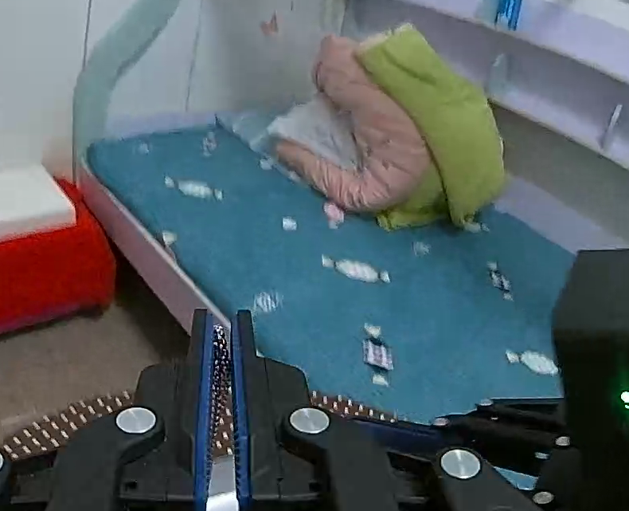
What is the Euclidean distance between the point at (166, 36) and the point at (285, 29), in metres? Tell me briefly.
About 0.52 metres, straight-line.
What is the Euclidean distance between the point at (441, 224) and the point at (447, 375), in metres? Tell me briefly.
About 0.67 metres, straight-line.
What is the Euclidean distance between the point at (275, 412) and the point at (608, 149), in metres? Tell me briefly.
About 1.62 metres, straight-line.
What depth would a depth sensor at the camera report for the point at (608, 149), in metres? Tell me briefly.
Its depth is about 1.34 metres.
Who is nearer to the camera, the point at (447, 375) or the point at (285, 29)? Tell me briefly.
Pretty sure it's the point at (447, 375).
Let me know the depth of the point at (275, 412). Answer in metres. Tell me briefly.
Maybe 0.09 metres.
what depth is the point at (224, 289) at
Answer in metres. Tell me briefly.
The point at (224, 289) sits about 1.02 metres away.
